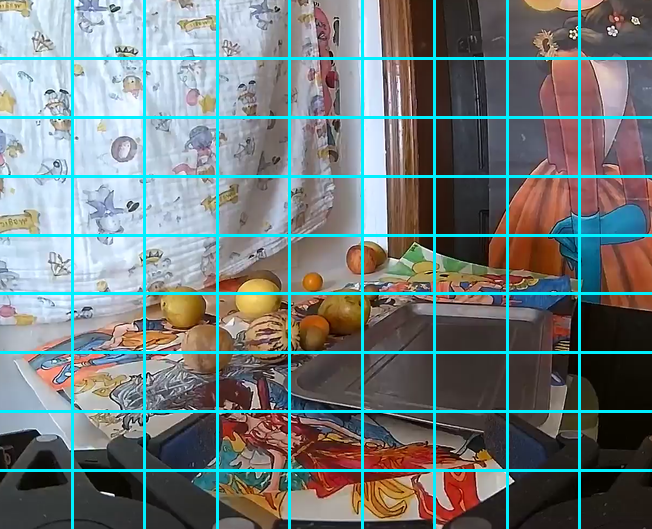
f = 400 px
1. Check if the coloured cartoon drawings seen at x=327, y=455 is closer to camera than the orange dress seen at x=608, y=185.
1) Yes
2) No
1) Yes
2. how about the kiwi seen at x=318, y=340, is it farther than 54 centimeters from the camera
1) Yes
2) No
2) No
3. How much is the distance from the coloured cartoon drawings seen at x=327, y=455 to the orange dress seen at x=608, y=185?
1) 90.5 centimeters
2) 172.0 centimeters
1) 90.5 centimeters
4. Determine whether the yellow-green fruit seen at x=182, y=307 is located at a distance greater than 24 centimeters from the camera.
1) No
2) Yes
2) Yes
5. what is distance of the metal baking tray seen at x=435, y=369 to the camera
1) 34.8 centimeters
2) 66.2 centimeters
1) 34.8 centimeters
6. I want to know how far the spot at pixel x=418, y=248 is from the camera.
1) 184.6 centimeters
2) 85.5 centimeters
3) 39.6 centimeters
2) 85.5 centimeters
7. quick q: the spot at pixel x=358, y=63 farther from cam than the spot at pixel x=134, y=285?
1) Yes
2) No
1) Yes
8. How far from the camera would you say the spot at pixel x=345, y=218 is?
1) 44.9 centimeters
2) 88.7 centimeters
2) 88.7 centimeters
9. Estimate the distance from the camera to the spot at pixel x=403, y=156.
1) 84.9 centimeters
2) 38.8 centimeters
1) 84.9 centimeters
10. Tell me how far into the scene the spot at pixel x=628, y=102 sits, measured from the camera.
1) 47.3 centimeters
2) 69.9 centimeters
2) 69.9 centimeters
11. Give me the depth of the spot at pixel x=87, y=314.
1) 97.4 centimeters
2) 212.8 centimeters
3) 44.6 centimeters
3) 44.6 centimeters
